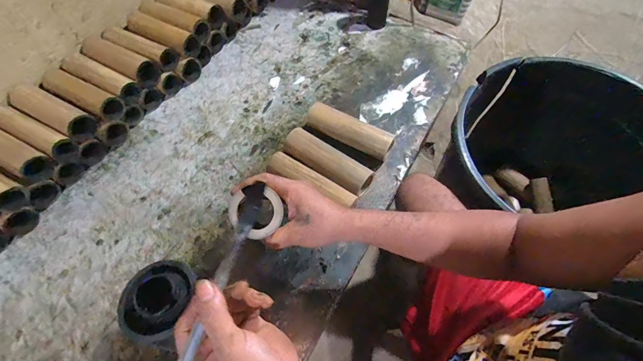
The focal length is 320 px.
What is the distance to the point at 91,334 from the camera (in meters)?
0.482

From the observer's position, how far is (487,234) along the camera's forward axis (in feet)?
1.232

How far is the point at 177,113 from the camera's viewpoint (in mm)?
708

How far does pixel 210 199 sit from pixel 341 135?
27.9cm

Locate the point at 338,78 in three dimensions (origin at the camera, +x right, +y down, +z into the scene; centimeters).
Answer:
(3.9, -24.1, 74.2)

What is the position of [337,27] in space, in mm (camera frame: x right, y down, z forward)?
(42, -402, 829)

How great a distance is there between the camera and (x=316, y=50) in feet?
2.604

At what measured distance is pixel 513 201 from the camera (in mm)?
1030

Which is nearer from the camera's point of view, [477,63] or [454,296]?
[454,296]

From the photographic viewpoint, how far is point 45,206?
59.4 centimetres

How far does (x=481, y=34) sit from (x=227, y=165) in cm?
114.5

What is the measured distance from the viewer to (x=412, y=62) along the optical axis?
2.492 ft

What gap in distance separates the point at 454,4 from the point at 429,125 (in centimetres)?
68.9

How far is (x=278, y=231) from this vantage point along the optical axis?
0.383 m

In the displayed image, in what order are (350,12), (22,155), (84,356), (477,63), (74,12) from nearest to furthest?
1. (84,356)
2. (22,155)
3. (74,12)
4. (350,12)
5. (477,63)

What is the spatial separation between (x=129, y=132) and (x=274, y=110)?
316 mm

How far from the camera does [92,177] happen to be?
2.084 ft

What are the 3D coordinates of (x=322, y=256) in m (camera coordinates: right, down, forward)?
(0.001, 0.128, 0.527)

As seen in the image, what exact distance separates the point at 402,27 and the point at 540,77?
35.3cm

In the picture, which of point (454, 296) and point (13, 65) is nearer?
point (454, 296)

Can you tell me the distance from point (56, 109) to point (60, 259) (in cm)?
28.2

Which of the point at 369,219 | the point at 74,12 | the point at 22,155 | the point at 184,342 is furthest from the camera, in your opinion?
the point at 74,12

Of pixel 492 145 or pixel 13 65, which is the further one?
pixel 492 145
